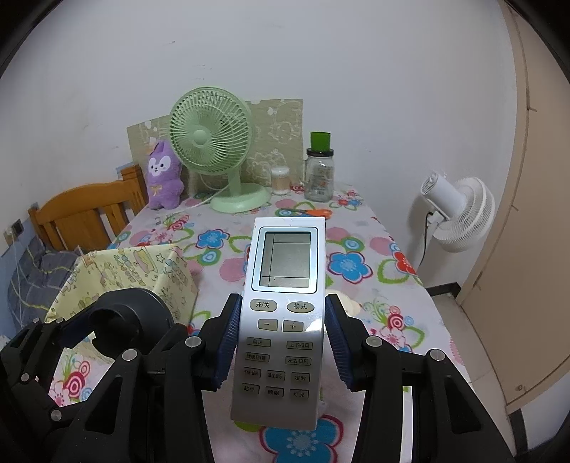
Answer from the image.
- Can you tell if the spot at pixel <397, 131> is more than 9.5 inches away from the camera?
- yes
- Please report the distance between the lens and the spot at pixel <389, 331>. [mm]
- 260 millimetres
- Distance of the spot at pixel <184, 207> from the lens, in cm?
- 61.5 centimetres
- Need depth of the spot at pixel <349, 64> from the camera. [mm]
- 473 millimetres
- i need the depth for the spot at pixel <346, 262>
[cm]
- 38.3 centimetres
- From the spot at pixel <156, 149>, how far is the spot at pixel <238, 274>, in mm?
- 515 millimetres
